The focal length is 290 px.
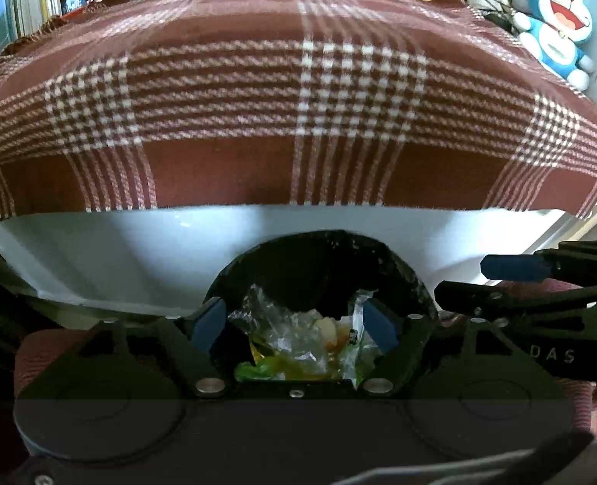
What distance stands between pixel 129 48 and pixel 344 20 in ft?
0.58

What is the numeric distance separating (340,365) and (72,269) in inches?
21.87

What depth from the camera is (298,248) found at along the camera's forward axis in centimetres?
39.3

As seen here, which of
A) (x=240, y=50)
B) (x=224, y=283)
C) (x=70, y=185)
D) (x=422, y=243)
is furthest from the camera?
(x=422, y=243)

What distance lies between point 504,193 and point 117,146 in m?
0.38

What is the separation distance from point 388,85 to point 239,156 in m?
0.12

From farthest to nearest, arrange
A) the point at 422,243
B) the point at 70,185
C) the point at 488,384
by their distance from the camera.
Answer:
1. the point at 422,243
2. the point at 70,185
3. the point at 488,384

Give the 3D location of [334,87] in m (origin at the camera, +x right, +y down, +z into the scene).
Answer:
(0.025, -0.104, 0.172)

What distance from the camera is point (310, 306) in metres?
0.46

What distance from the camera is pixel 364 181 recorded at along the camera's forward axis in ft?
0.80

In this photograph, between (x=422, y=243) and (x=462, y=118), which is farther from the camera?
(x=422, y=243)

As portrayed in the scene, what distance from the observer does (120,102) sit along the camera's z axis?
16.1 centimetres

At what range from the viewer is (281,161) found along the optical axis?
0.22 metres

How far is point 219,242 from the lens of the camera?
1.301ft

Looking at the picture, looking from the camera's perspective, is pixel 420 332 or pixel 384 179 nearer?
pixel 420 332

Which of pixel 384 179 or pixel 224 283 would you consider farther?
pixel 224 283

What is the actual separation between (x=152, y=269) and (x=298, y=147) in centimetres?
37.3

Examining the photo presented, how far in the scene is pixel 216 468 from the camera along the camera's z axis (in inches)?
1.42

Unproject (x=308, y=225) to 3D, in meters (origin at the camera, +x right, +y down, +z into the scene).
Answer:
(0.013, -0.023, 0.374)

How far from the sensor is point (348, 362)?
1.266 ft

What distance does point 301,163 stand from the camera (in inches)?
8.94

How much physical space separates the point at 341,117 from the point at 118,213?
324 millimetres

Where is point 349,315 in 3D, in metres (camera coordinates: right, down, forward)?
(0.080, 0.114, 0.430)
